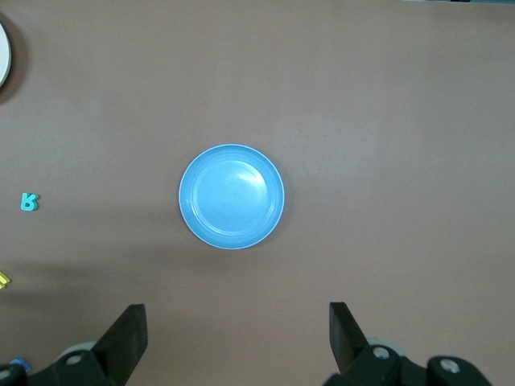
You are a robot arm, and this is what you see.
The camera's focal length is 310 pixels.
the blue plate at (231,190) breadth ... 7.7 inches.
distance camera to the teal letter at (29,204) ... 23.8 inches.
straight-line distance the blue plate at (231,190) to the teal letter at (29,204) ... 15.7 inches.
